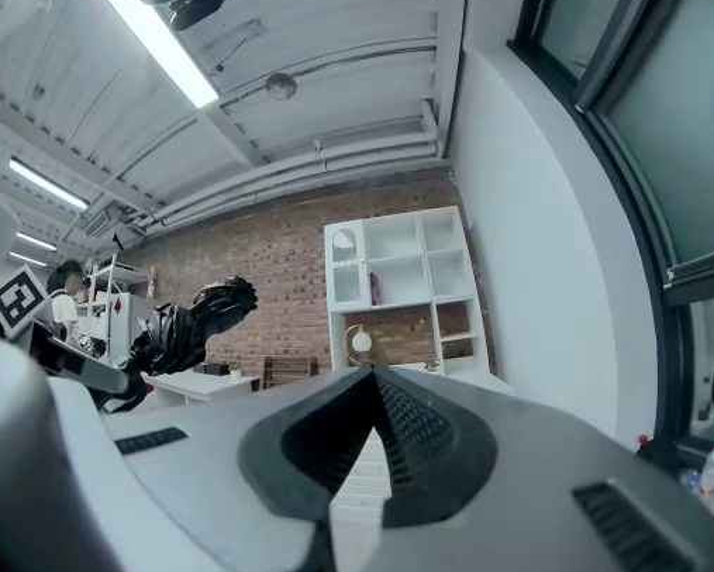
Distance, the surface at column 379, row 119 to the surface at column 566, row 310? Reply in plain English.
The distance of the surface at column 379, row 119 from the surface at column 566, row 310 is about 2.06 metres.
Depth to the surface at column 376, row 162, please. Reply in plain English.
The distance from the camera to the surface at column 376, row 162 is 1.74 metres.
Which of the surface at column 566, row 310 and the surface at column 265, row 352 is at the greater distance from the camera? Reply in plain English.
Of the surface at column 566, row 310 and the surface at column 265, row 352, the one farther from the camera is the surface at column 265, row 352.
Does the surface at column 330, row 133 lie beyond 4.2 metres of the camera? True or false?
false
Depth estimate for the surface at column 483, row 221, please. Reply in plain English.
Relative to the camera, the surface at column 483, row 221 sits at a depth of 1.32 metres.
